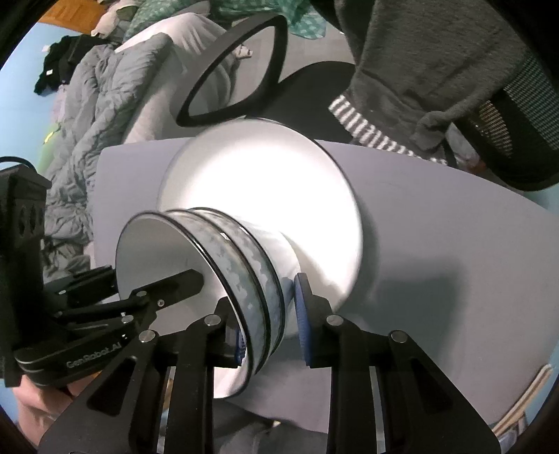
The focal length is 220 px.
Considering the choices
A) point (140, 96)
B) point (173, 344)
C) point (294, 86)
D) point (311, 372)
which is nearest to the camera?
point (173, 344)

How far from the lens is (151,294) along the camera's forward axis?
11.0cm

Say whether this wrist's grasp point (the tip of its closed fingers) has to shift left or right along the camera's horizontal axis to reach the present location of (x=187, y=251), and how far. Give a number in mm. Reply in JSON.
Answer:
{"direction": "left", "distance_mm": 59}

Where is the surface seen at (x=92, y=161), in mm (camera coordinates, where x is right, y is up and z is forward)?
(-638, 234, 547)

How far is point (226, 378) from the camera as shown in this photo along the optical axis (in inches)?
3.68

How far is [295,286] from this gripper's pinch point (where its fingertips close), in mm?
21

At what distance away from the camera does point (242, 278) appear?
84 millimetres

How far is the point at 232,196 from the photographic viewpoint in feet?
0.566

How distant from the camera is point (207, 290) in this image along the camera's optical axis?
6.07 inches

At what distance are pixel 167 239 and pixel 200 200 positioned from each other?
0.063 metres

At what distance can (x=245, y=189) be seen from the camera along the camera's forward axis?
0.166 metres

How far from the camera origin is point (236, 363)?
63mm

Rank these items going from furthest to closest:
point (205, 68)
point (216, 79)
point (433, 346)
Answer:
point (216, 79), point (205, 68), point (433, 346)

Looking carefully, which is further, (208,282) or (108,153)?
(108,153)

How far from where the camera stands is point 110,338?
0.214ft

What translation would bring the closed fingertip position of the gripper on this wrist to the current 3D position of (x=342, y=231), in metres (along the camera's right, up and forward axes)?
(0.045, 0.034, 0.002)

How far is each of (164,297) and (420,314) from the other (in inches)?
8.41

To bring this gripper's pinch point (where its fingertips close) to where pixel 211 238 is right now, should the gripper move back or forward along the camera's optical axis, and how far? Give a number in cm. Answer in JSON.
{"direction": "back", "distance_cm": 4.3}

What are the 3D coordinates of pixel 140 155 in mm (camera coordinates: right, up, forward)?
(-184, 102, 254)

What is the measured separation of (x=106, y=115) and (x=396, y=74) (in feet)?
2.632

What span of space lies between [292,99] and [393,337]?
0.431 metres

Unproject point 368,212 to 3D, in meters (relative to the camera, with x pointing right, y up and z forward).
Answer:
(0.081, 0.012, 0.165)

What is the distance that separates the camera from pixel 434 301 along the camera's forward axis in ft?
0.485

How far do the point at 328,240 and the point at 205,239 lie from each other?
83 mm

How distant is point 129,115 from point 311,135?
2.087ft

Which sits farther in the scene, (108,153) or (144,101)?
(144,101)

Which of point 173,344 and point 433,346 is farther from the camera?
point 433,346
